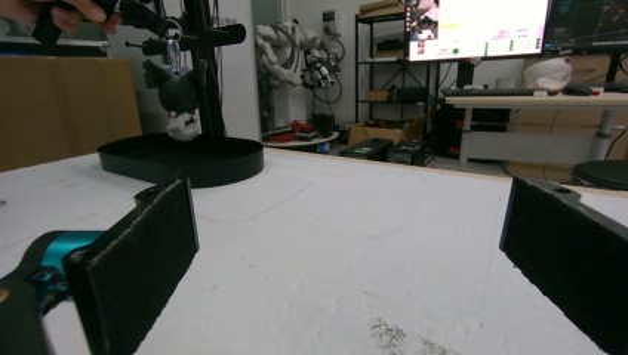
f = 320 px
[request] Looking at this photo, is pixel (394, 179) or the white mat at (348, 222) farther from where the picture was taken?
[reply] Pixel (394, 179) is farther.
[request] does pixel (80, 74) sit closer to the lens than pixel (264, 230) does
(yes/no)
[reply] no
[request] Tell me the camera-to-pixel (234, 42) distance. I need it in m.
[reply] The camera is 0.439 meters from pixel (234, 42).
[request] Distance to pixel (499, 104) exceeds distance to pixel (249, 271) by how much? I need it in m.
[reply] It's 0.989 meters farther away.
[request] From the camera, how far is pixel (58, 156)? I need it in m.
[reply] Approximately 1.108 meters.
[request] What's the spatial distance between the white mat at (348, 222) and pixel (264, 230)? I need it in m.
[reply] Just about 0.077 meters.
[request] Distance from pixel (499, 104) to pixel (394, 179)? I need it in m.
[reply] Straight line: 1.064 meters.
